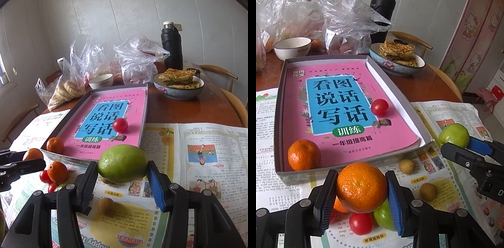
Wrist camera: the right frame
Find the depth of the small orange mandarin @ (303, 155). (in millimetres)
148 millimetres

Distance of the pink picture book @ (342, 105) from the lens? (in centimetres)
27.0 centimetres

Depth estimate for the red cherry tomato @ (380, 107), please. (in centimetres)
25.9 centimetres

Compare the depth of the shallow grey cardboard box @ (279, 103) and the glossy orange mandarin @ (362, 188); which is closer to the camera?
the glossy orange mandarin

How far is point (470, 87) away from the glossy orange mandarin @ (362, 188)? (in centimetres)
268.7 centimetres

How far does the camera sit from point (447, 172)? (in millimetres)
243 millimetres

